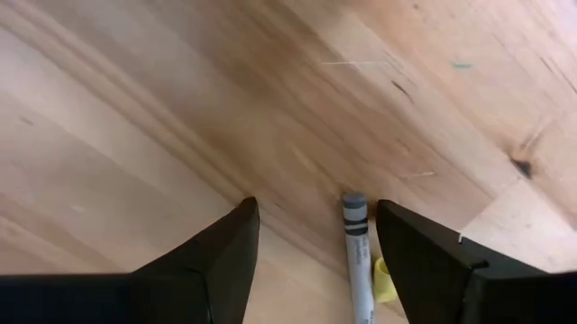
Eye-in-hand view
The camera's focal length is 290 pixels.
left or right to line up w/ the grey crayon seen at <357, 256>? Right
